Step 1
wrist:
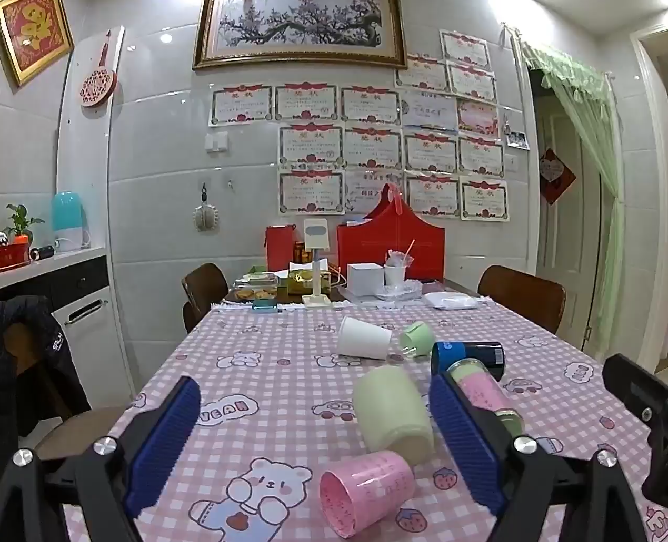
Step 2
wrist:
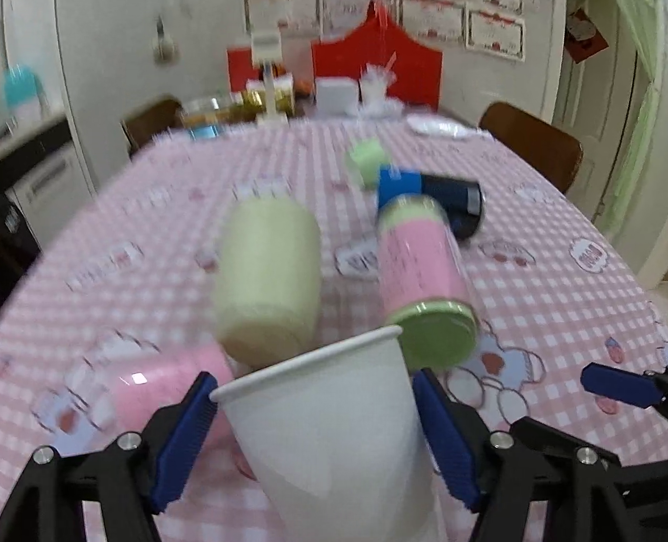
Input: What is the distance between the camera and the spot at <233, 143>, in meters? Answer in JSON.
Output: {"value_m": 0.596}
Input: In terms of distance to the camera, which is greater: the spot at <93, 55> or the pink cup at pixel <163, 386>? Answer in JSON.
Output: {"value": "spot at <93, 55>"}
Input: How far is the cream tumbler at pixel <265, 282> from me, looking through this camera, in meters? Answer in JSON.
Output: {"value_m": 0.188}
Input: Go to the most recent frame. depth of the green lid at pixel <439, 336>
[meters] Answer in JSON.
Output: {"value_m": 0.186}
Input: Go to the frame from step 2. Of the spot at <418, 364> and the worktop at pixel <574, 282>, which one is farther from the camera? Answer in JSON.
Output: {"value": "worktop at pixel <574, 282>"}
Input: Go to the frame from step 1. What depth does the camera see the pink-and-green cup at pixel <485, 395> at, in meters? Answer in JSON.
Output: {"value_m": 0.311}
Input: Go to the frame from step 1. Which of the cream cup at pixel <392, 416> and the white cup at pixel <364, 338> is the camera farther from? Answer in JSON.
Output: {"value": "white cup"}
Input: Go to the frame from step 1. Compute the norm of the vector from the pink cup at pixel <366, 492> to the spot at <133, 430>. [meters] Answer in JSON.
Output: {"value_m": 0.199}
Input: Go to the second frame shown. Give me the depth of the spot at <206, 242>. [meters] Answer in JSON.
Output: {"value_m": 0.331}
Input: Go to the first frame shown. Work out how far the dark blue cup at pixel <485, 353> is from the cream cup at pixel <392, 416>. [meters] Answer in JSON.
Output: {"value_m": 0.224}
